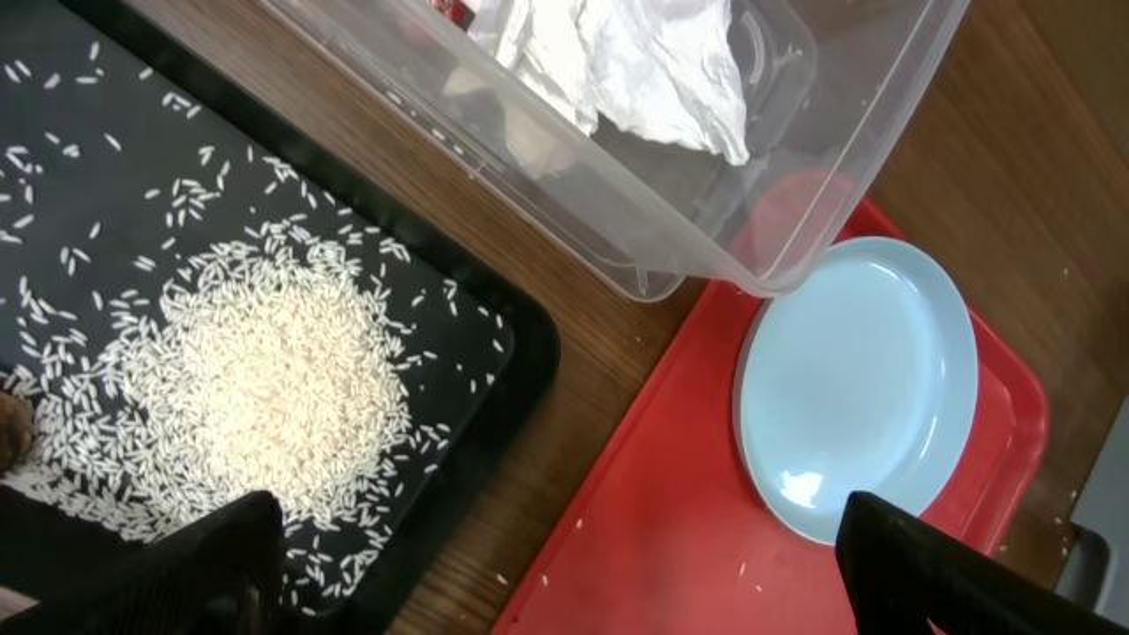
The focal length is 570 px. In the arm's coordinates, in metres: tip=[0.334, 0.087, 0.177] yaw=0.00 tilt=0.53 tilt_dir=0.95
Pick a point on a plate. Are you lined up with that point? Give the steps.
Plate: at (856, 367)
Where the gripper would land: (435, 376)
Error right in the image ≈ 0.258 m
Error up in the image ≈ -0.002 m
Image right, in the arm's axes = (cos(yaw), sin(yaw)) = (cos(0.00), sin(0.00)) = (1.000, 0.000)
Image up, in the arm's axes = (-sin(yaw), cos(yaw)) = (0.000, 1.000)
Move = error right × image right + error up × image up = 0.258 × (1.000, 0.000) + (-0.002) × (0.000, 1.000) = (0.258, -0.002) m
New position = tip + move = (0.334, 0.087) + (0.258, -0.002) = (0.592, 0.085) m
Length of the move = √(0.258² + (-0.002)²) = 0.258 m
Lined up (within 0.02 m)? 0.258 ≥ 0.02, so no
